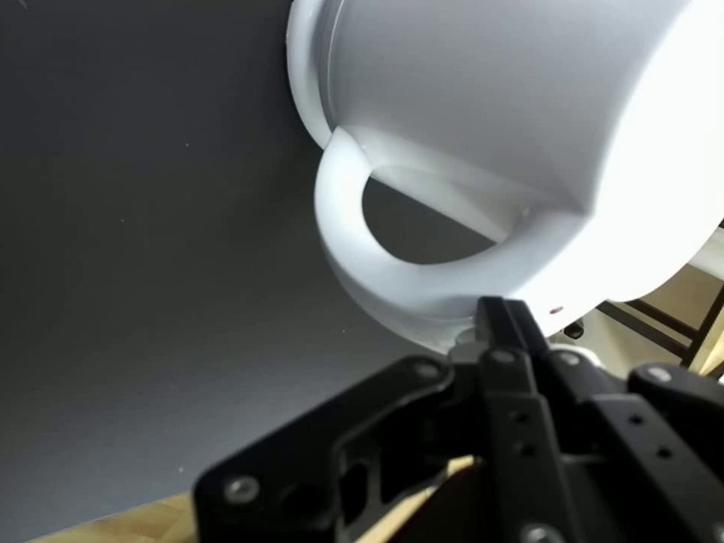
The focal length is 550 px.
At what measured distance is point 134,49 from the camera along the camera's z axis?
0.23 m

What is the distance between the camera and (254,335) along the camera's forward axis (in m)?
0.34

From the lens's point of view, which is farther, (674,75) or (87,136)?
(87,136)

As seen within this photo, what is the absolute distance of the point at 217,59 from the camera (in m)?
0.25

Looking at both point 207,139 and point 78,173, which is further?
point 207,139

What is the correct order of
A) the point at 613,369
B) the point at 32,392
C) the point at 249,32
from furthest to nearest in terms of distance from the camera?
the point at 613,369
the point at 32,392
the point at 249,32

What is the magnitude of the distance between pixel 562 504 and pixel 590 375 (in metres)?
0.05

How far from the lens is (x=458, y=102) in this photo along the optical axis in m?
0.19

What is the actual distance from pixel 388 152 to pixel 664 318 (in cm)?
173.0

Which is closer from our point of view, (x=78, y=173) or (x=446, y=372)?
(x=446, y=372)

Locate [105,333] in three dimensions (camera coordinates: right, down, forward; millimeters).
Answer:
(-127, 31, 286)

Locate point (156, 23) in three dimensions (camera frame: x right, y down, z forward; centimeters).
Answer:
(-8.3, -10.1, 23.3)

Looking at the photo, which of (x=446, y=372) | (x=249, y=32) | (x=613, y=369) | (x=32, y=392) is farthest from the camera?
(x=613, y=369)

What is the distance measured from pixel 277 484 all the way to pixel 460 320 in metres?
0.10

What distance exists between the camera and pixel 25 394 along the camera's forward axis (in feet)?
0.91

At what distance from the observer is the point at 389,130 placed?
22.9 centimetres

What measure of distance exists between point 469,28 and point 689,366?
160.1 cm

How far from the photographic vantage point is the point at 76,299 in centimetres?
26.8

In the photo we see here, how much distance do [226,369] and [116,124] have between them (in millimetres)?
160

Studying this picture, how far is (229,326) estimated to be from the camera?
1.085ft

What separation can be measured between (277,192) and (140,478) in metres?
0.19

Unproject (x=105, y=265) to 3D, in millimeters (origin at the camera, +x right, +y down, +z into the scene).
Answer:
(-119, -3, 269)

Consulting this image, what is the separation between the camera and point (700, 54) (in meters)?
0.15
